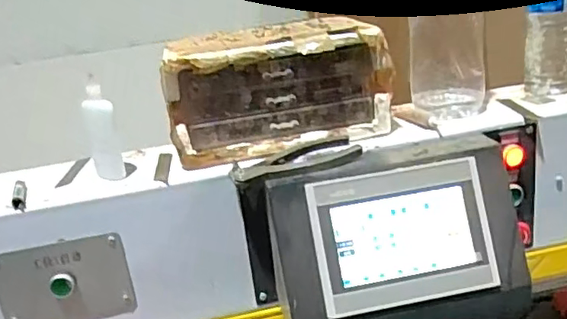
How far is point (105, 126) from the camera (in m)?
0.683
